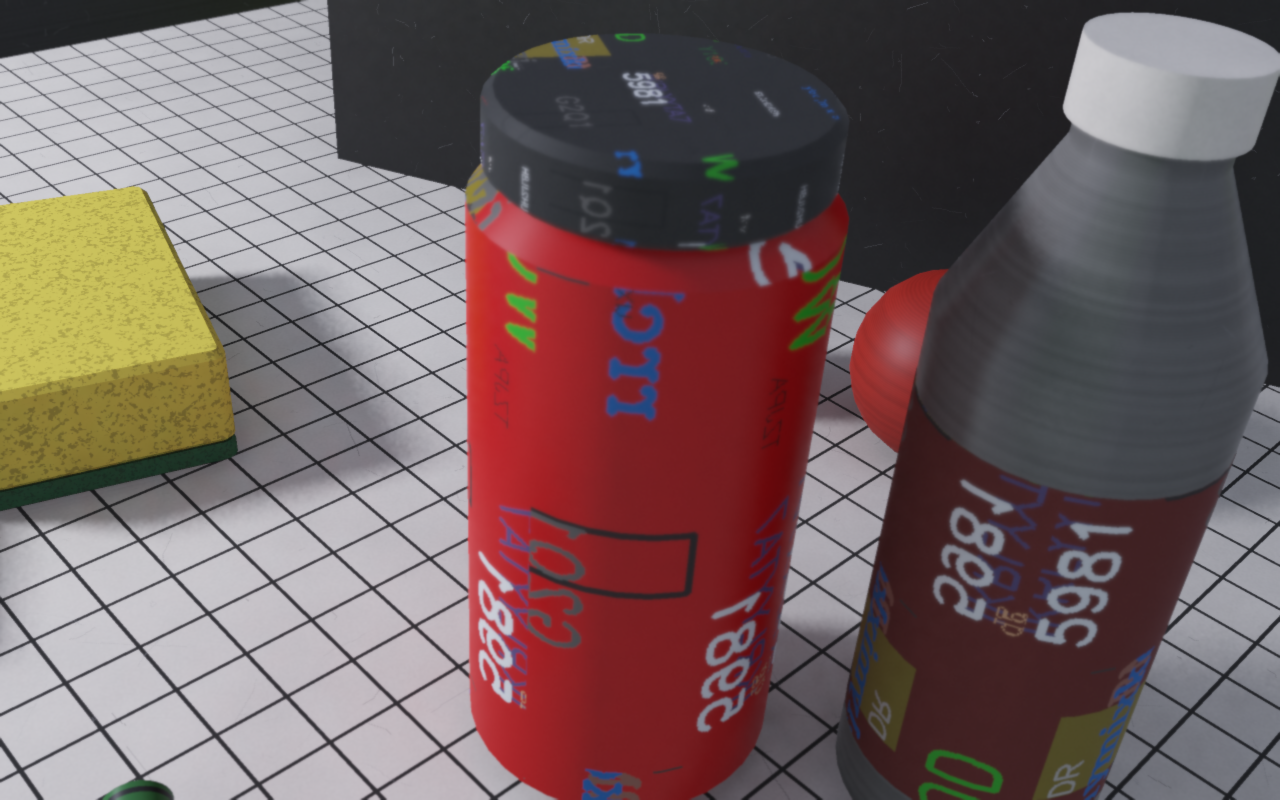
I'm trying to figure out how much farther back point (753,694) is than the jar @ (641,400). Any idea? In metres, please. 0.059 m
Is it point (533,647) or the bottle @ (1067,434) that's farther from the camera? Point (533,647)
Is it point (1254,477) or point (563,541) that's closer to the camera? Point (563,541)
Is point (848,268) or point (623,535) the nearer one? Point (623,535)
Point (740,571) is how far from the camera? In metres, please. 0.247 m
What's the as-the-crow-flies distance from the bottle @ (1067,434) to point (848,268)? In metres, please. 0.276 m
